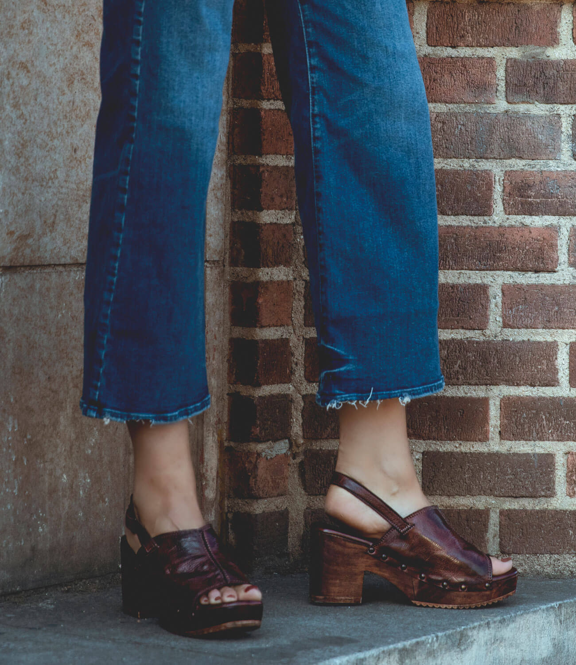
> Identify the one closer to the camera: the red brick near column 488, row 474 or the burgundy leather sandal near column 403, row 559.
the burgundy leather sandal
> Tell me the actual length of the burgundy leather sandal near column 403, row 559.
25 centimeters
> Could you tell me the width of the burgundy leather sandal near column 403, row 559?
9 centimeters
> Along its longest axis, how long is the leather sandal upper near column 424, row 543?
22 centimeters
